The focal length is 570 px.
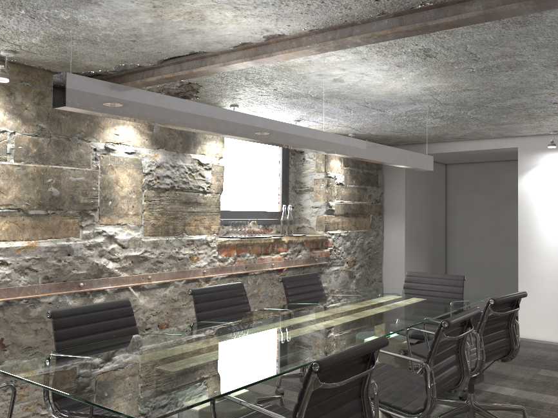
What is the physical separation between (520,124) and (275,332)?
3713mm

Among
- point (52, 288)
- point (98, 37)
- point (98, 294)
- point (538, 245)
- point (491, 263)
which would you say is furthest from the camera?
point (491, 263)

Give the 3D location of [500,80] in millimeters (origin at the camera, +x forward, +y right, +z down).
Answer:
(3649, 1409, -817)

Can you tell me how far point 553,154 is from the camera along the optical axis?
5.98 m

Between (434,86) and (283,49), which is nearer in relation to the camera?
(283,49)

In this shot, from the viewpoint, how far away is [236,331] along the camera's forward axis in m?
2.80

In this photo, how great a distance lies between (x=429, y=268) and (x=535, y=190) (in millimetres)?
1926

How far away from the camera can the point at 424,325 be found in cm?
340

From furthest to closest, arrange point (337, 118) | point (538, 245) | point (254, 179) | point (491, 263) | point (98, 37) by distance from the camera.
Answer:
point (491, 263), point (538, 245), point (254, 179), point (337, 118), point (98, 37)

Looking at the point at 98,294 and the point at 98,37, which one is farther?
the point at 98,294

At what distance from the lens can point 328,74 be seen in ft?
11.5

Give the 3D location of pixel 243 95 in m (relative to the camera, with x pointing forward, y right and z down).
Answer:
(4.16, -0.26, -0.83)

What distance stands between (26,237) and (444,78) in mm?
2732

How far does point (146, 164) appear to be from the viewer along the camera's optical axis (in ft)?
13.3

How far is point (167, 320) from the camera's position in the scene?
424 centimetres

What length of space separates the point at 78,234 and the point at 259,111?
75.4 inches

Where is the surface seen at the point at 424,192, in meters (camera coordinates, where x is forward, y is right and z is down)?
(7.43, 1.88, -0.22)

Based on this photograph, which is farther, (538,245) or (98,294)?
(538,245)

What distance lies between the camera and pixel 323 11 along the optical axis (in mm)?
2421

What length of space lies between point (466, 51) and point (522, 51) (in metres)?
0.28

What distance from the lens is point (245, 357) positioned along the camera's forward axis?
2306 mm

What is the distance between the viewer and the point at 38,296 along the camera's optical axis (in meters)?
3.33

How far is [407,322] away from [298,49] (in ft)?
5.09
